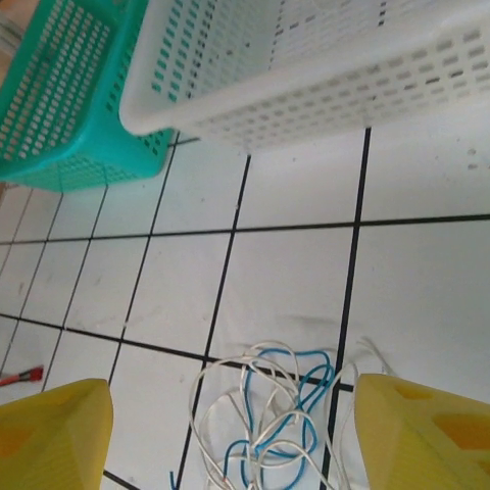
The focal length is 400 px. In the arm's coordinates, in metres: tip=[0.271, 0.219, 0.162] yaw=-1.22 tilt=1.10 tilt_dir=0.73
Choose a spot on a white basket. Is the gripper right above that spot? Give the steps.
White basket: at (241, 87)
Spot straight below the gripper: (412, 437)
Error right in the image ≈ -0.018 m
Error up in the image ≈ 0.158 m
Image right, in the arm's axes = (cos(yaw), sin(yaw)) = (cos(-1.22), sin(-1.22)) = (0.344, -0.939)
Image up, in the arm's axes = (-sin(yaw), cos(yaw)) = (0.939, 0.344)
Move = error right · image right + error up · image up = -0.018 · (0.344, -0.939) + 0.158 · (0.939, 0.344) = (0.142, 0.071) m
Goal = tip + move = (0.271, 0.219) + (0.142, 0.071) = (0.413, 0.290) m
Length of the move = √(0.142² + 0.071²) = 0.159 m
Lined up (within 0.02 m)? 0.159 ≥ 0.02, so no
